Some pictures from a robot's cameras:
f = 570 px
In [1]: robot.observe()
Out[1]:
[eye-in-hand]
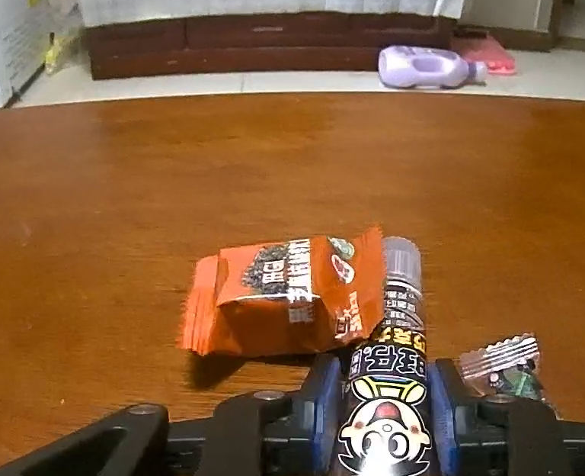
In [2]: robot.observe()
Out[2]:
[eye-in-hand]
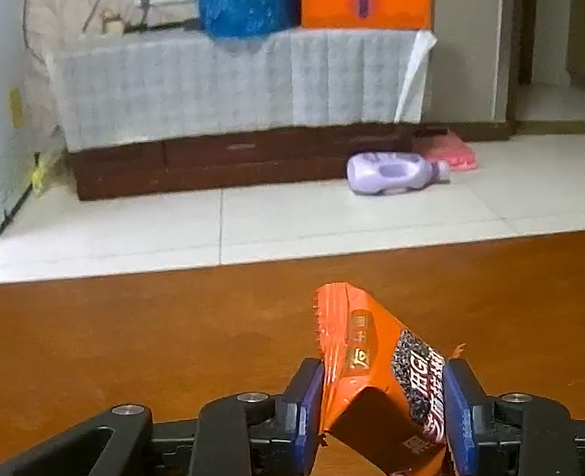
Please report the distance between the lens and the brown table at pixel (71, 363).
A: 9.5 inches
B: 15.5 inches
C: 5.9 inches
B: 15.5 inches

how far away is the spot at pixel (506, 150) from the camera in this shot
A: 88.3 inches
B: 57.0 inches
A: 88.3 inches

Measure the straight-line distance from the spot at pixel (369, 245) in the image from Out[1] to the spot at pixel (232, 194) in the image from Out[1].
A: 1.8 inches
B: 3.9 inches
B: 3.9 inches

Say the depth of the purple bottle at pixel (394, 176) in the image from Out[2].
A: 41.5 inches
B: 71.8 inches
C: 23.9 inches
B: 71.8 inches

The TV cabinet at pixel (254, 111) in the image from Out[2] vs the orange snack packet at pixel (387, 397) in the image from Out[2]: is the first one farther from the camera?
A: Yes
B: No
A: Yes

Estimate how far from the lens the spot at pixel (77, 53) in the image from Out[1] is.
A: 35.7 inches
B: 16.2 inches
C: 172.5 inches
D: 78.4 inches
D: 78.4 inches

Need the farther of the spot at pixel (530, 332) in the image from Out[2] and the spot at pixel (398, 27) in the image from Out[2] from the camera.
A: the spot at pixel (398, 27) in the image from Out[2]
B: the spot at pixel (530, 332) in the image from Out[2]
A: the spot at pixel (398, 27) in the image from Out[2]

